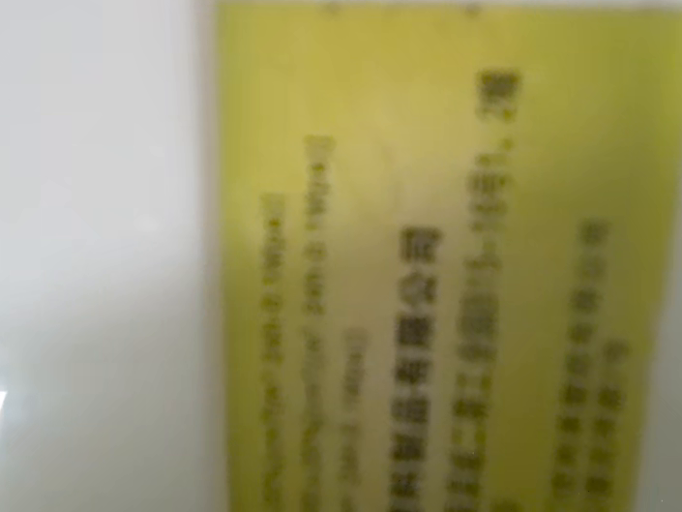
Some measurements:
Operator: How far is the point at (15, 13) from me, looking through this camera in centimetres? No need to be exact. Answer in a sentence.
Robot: The distance between the camera and the point at (15, 13) comes out to 5 centimetres.
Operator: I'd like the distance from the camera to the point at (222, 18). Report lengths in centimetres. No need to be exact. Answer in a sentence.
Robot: The distance between the lens and the point at (222, 18) is 5 centimetres.
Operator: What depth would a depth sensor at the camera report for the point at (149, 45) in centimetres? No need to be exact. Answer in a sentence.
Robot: The camera sees the point at (149, 45) at a depth of 5 centimetres.
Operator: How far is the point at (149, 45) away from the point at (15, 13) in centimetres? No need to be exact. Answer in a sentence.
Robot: The Euclidean distance from the point at (149, 45) to the point at (15, 13) measures 1 centimetre.
